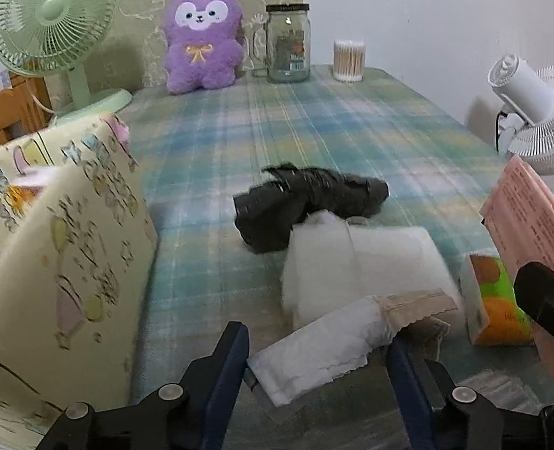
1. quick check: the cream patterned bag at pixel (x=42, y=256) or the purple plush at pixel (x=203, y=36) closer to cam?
The cream patterned bag.
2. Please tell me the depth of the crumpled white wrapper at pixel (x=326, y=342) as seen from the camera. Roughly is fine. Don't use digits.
Ten centimetres.
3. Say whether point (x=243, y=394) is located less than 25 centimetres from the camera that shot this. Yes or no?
Yes.
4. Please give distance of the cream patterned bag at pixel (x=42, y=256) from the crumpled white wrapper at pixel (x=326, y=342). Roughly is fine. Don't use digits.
Ten centimetres.
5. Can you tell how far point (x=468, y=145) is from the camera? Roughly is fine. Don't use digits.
Thirty-three centimetres.
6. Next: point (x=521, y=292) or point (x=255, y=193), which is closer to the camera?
Point (x=521, y=292).
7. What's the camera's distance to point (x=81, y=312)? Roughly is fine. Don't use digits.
Eleven centimetres.
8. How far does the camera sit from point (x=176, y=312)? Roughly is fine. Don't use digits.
Eighteen centimetres.
